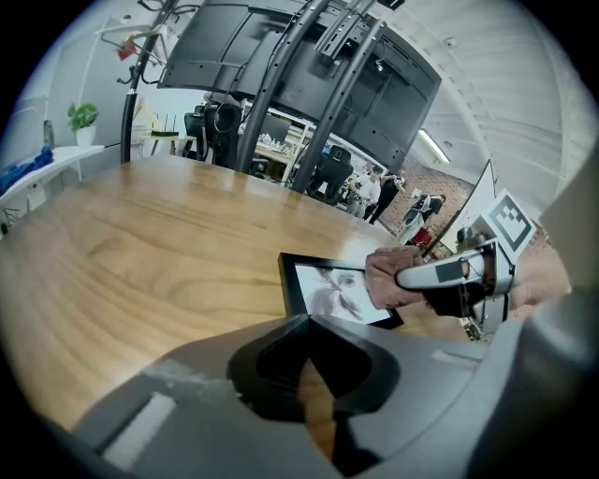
What distance is there between the spot at pixel (183,220) and the spot at pixel (244,270)? Report lengths in meters. Answer: 0.115
Using depth, how far is the spot at pixel (182,185) from the spot at pixel (268,226)? Report lengths in meters. Answer: 0.200
Check if the spot at pixel (302,311) is closer to camera than the spot at pixel (338,181). Answer: yes
Less than 0.079 metres from the camera: is that where the spot at pixel (244,270) is? Answer: no
What depth would a depth sensor at the camera report for the spot at pixel (182,185)? Report lengths in meters. Answer: 0.219
What's the distance from my viewpoint to the spot at pixel (183,220)? Report lengths in meters. Answer: 0.156
dist the spot at pixel (197,189) to the spot at pixel (302,311)? Report lengths in meters. Answer: 0.284
